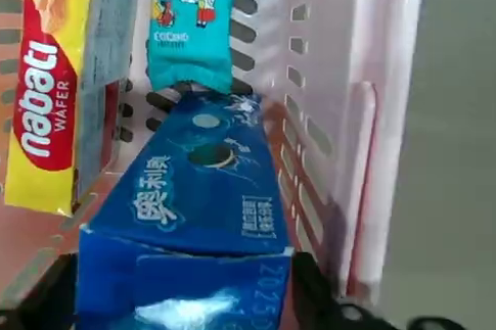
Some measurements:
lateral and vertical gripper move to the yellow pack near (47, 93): 66 mm left, 64 mm up
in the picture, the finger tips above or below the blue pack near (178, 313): above
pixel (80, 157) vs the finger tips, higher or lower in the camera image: higher
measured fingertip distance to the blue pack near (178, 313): 53 mm
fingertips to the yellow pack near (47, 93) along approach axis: 32 mm
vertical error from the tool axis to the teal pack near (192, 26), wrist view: 100 mm up
